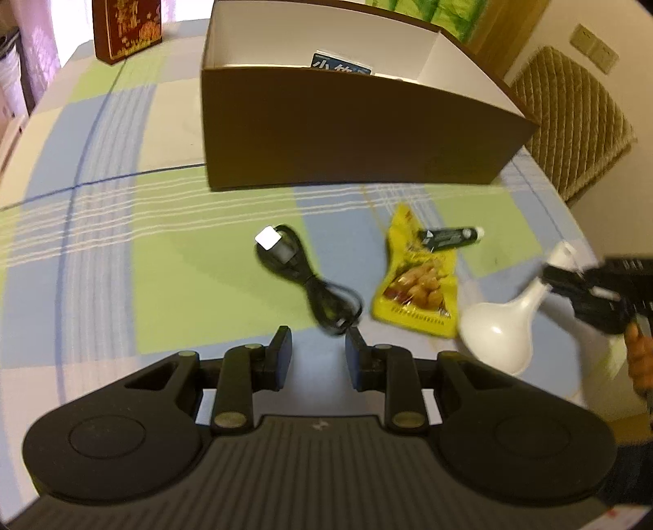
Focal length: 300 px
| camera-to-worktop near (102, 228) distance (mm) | 216 |
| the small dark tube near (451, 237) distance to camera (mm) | 270 |
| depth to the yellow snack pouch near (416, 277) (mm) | 234 |
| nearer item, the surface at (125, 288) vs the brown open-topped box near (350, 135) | surface at (125, 288) |
